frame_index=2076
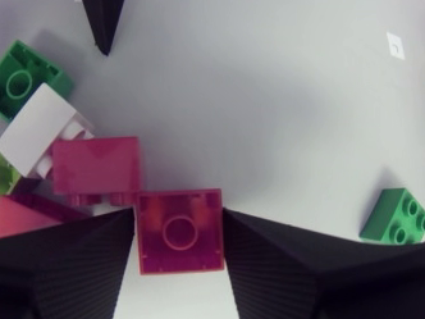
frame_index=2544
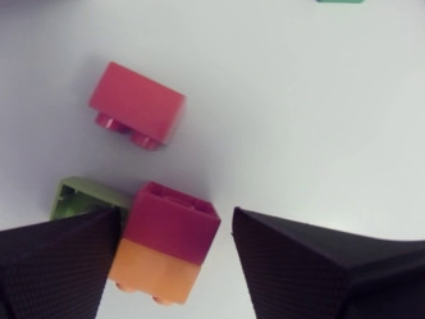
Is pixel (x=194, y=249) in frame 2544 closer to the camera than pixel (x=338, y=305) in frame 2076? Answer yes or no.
No
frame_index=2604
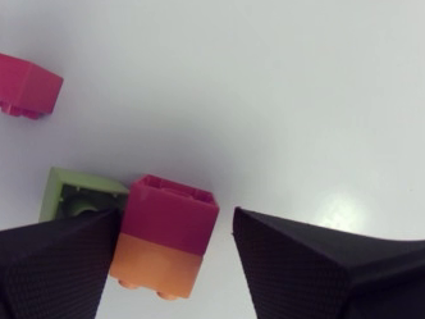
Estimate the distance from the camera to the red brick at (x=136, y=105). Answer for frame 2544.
0.099 m
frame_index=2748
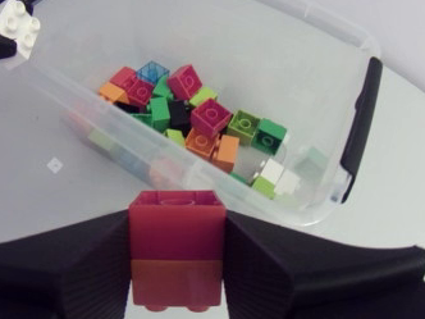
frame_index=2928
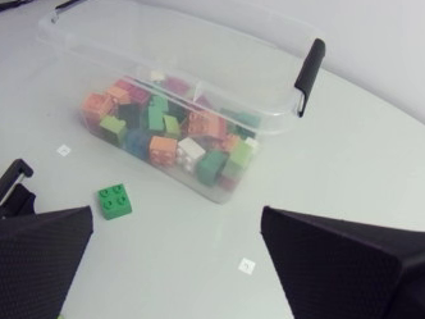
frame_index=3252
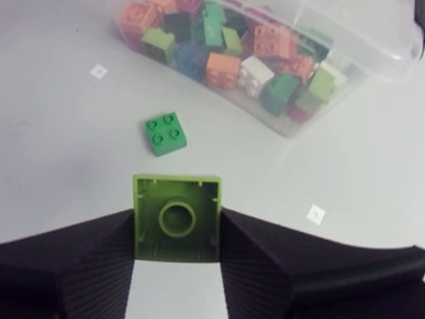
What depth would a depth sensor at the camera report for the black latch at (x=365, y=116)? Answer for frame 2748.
0.155 m
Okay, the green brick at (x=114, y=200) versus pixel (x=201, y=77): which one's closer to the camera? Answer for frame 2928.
The green brick at (x=114, y=200)
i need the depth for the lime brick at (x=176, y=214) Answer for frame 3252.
0.105 m
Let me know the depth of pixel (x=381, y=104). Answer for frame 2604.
0.135 m
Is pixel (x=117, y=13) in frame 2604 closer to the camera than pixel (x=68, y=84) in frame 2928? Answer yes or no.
Yes
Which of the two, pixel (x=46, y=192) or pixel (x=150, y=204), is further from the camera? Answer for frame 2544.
Pixel (x=46, y=192)
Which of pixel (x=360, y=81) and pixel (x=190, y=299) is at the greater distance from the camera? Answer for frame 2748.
Pixel (x=360, y=81)
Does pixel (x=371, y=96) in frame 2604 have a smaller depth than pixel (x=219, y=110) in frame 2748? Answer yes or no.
Yes
